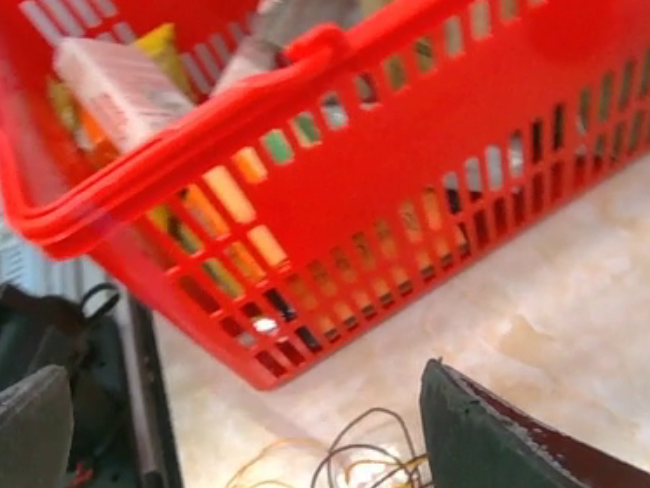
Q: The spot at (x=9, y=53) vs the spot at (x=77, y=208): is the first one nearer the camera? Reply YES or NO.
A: NO.
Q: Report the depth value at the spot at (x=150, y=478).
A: 17.8 inches.
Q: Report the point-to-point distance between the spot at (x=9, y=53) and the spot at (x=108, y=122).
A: 3.7 inches.
